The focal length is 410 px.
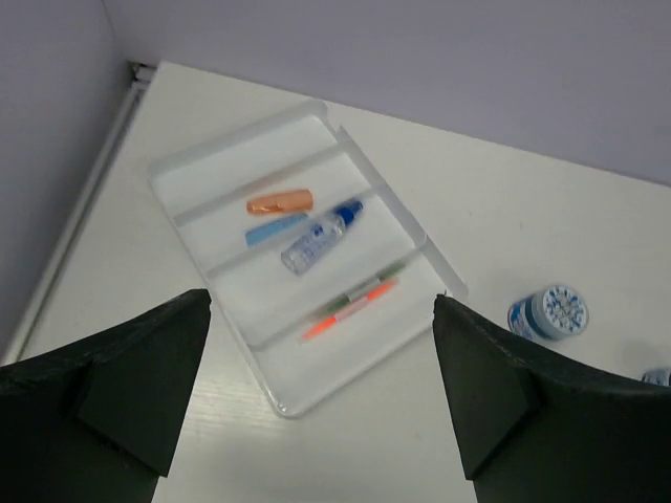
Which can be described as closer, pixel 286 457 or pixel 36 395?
pixel 36 395

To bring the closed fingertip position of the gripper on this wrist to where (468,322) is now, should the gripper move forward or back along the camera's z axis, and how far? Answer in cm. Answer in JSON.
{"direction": "back", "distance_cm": 3.9}

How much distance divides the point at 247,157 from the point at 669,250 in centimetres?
65.7

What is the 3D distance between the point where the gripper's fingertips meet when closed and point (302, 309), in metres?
0.34

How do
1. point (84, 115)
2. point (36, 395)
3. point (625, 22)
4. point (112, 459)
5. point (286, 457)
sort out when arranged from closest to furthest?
point (36, 395)
point (112, 459)
point (286, 457)
point (625, 22)
point (84, 115)

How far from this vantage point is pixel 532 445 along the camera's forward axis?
0.240 ft

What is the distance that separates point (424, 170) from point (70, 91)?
18.52 inches

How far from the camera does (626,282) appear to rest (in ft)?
1.96

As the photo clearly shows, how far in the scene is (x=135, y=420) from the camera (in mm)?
97

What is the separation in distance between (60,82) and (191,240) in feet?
0.76

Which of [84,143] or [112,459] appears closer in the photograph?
[112,459]

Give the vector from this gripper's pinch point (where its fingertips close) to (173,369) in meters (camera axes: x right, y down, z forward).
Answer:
(-0.041, 0.016, -0.031)

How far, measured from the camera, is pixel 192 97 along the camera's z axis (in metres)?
0.58

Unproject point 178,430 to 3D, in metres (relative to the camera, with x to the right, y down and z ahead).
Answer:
(-0.048, 0.053, 0.124)

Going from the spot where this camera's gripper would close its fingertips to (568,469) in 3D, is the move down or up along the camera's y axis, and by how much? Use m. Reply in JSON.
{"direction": "down", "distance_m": 0.018}

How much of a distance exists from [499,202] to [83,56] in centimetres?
59.2

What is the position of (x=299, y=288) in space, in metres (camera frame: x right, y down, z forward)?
(-0.044, 0.040, 0.499)

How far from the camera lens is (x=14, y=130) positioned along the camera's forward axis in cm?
41.0

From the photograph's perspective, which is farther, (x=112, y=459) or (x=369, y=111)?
(x=369, y=111)

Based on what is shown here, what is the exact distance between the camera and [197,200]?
51.8cm

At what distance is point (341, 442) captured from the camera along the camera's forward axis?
0.45 m

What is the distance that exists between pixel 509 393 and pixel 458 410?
3.7cm

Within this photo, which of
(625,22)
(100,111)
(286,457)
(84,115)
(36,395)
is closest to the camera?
(36,395)

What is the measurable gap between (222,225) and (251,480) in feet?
0.95

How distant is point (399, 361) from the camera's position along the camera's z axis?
49.2 cm

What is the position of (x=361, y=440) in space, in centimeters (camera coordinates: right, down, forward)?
(2.8, 20.4, 45.0)

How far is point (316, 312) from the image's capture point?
489mm
